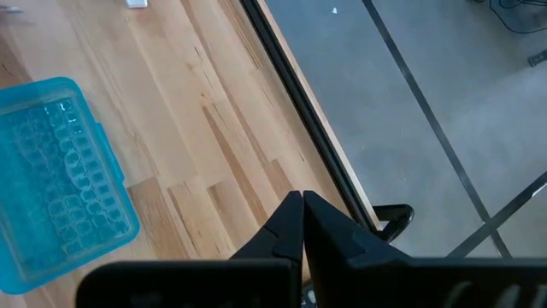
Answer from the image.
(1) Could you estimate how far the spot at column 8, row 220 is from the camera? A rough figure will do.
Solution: Approximately 31 cm
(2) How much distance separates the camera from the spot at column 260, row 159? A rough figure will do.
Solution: Approximately 43 cm
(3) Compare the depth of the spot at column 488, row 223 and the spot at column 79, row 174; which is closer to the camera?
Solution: The spot at column 79, row 174
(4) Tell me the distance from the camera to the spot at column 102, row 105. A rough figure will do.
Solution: Approximately 37 cm
